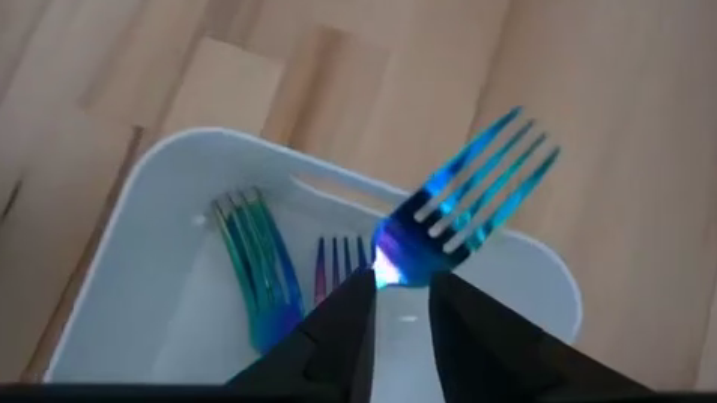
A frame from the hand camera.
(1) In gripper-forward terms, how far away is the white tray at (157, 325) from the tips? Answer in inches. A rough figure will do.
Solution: 3 in
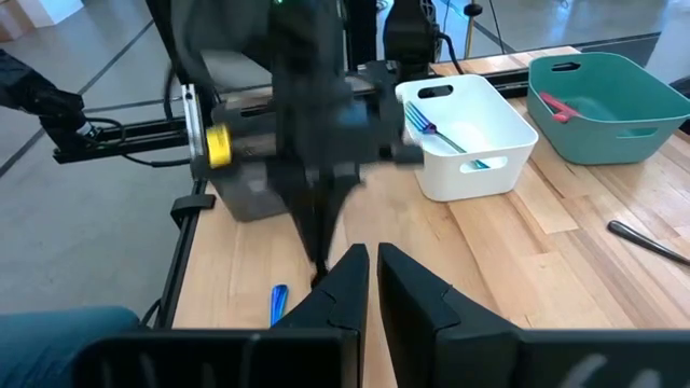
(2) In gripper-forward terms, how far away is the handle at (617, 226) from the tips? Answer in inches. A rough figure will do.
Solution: 11 in
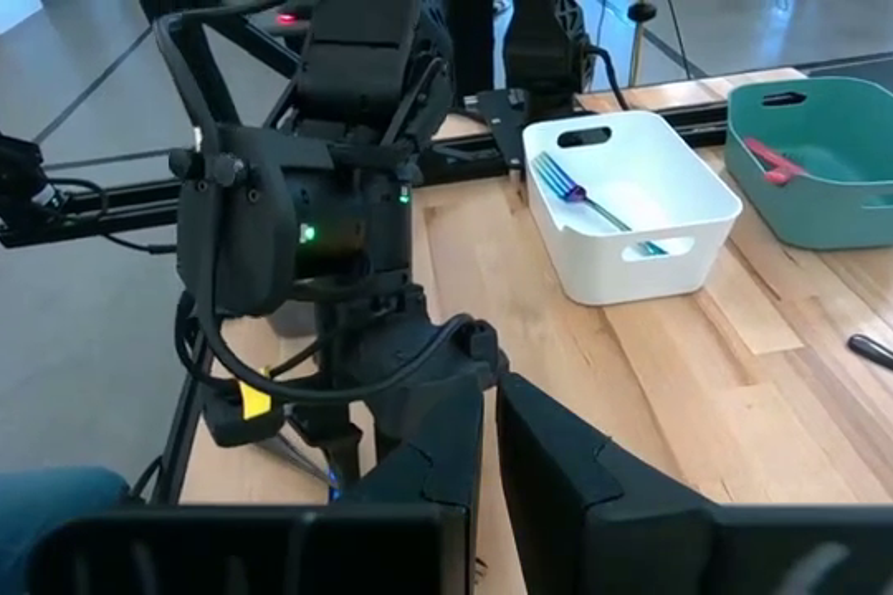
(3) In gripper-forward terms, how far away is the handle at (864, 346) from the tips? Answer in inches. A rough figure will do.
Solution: 10 in
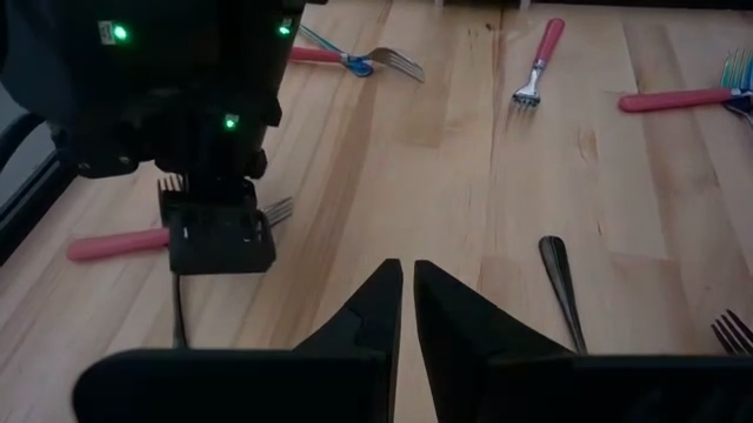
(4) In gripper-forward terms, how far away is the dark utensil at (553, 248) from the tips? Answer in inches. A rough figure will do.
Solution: 7 in
